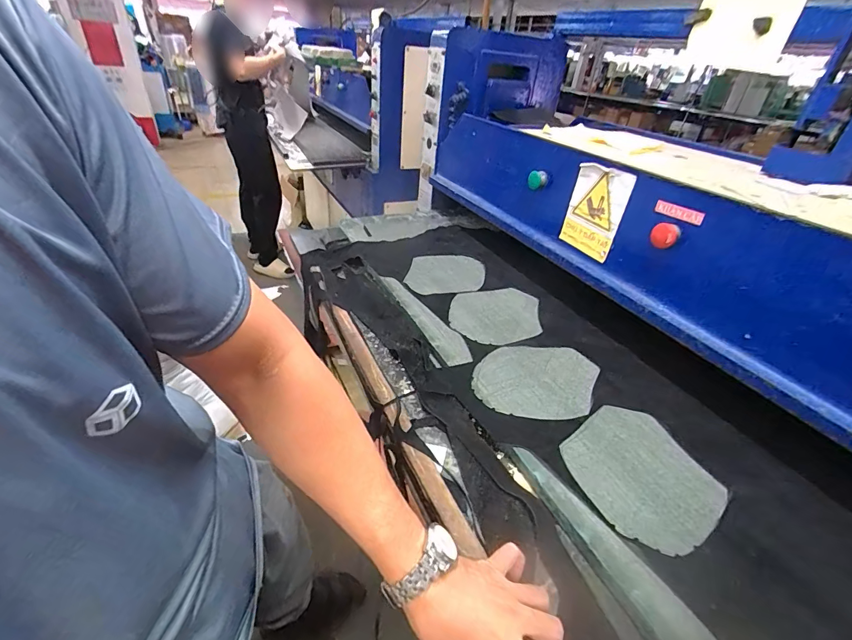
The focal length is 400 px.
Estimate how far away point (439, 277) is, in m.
0.983
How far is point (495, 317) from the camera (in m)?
0.852
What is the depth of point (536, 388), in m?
0.690
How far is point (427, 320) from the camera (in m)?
0.839
